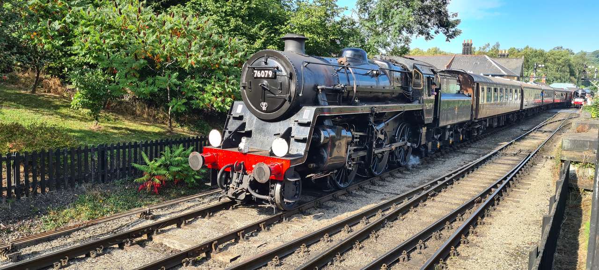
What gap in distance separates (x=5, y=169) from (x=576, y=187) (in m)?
12.5

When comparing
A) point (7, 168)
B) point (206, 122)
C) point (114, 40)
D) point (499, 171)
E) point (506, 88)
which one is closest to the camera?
point (7, 168)

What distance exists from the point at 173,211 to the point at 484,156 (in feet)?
36.0

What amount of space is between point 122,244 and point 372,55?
15.9 metres

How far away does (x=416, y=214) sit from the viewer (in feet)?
26.1

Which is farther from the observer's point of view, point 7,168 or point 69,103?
point 69,103

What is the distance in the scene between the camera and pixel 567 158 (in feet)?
32.6

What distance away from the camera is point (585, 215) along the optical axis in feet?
26.9

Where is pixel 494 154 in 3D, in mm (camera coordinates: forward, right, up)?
(14859, 7380, -726)

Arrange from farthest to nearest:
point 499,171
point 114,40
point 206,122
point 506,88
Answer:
point 506,88
point 206,122
point 499,171
point 114,40

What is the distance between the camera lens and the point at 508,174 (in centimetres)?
1127

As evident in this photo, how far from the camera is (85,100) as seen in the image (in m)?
10.0

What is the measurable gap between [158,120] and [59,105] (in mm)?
3008

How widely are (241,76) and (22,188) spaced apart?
461 centimetres

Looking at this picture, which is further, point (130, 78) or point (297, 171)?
point (130, 78)

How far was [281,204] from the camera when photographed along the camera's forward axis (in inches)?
282

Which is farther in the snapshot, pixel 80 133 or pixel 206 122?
pixel 206 122

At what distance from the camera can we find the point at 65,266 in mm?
5160

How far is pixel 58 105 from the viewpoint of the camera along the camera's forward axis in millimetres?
12578

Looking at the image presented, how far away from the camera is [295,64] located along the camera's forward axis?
7.75 m

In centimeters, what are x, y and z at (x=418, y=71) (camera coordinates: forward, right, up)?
(1193, 362, 193)

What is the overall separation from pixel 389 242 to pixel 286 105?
3201 millimetres

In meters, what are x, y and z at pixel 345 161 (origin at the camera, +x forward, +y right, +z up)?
(8.49, 0.99, -0.57)
